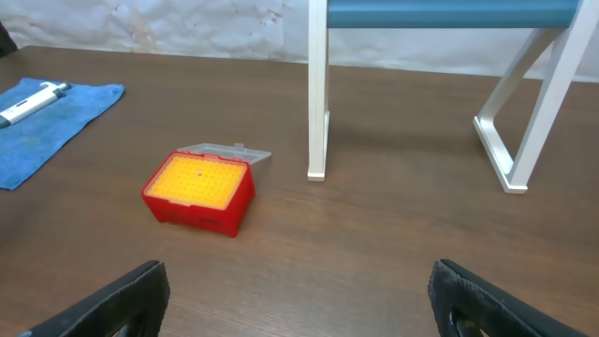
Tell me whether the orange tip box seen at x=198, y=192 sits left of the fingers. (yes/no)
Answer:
yes
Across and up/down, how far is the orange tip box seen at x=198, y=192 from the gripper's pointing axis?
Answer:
Left by 0.130 m, down by 0.134 m.
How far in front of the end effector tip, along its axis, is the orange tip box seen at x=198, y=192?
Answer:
0.251 m.
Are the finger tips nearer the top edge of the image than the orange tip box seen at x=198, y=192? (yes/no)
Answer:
No.
